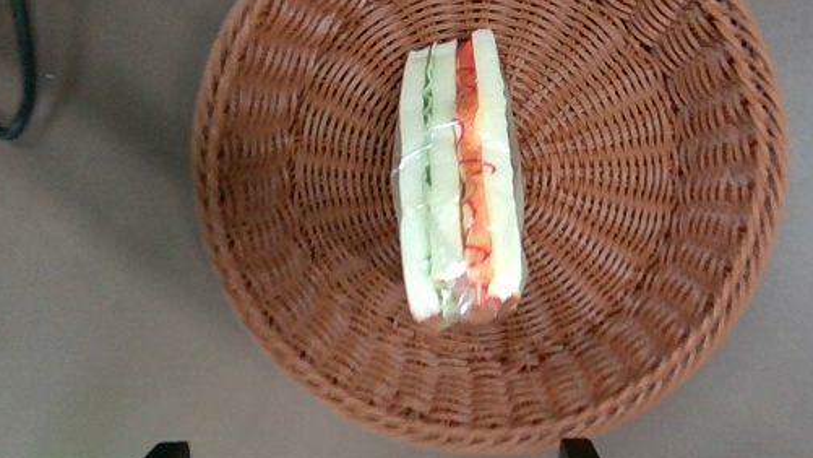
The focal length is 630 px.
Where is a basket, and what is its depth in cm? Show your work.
Pixel: (648, 137)
Endpoints: (202, 228), (776, 85)
Span in the image = √((776 − 202)² + (228 − 85)²) = 592 px
Real span ≈ 29.0 cm
Distance from the camera = focal length × real span ÷ span in the image = 630 × 29.0 ÷ 592 = 30.9 cm
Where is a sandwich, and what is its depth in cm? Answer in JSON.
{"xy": [460, 176], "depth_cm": 27.3}
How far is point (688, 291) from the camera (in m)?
0.33
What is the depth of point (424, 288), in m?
0.26
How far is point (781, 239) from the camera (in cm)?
36.1
